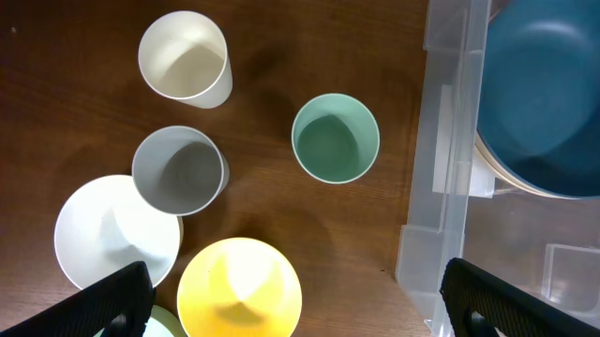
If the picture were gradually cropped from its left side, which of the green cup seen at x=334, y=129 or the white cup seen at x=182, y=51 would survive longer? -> the green cup
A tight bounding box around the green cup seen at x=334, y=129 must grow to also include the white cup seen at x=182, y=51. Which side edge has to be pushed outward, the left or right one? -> left
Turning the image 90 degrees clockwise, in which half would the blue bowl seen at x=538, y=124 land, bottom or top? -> bottom
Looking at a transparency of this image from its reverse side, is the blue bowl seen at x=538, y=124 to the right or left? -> left
